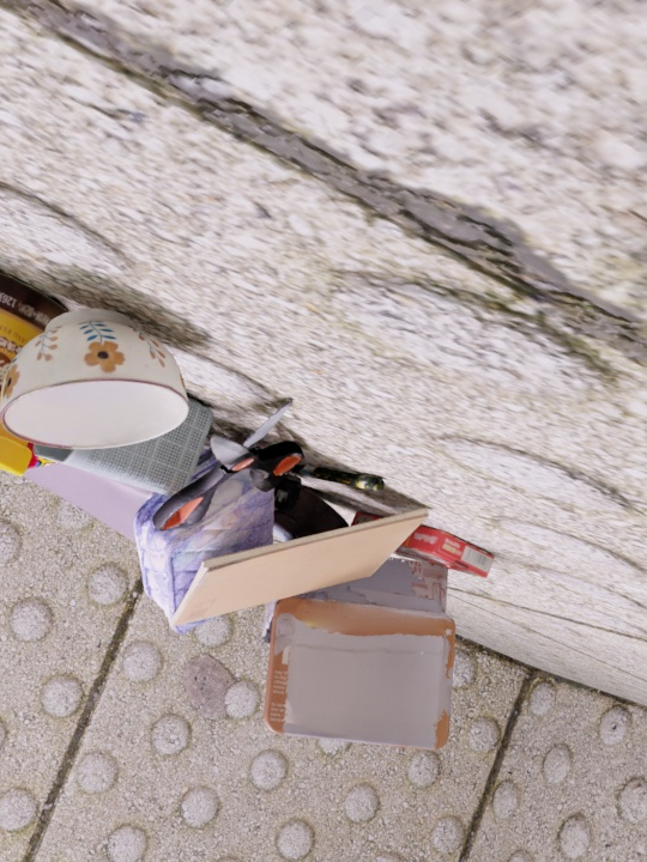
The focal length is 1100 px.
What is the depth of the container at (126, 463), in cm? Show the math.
Edges: (42, 460), (209, 407)
Physical size ≈ 14.2 cm
Size in the image = √((209 − 42)² + (460 − 407)²) = 175 px
Distance from the camera = focal length × physical size / size in the image = 1100 × 14.2 / 175 = 89.3 cm
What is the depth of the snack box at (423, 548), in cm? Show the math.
Edges: (353, 519), (491, 565)
Physical size ≈ 15.2 cm
Size in the image = √((491 − 353)² + (565 − 519)²) = 145 px
Distance from the camera = focal length × physical size / size in the image = 1100 × 15.2 / 145 = 115.3 cm
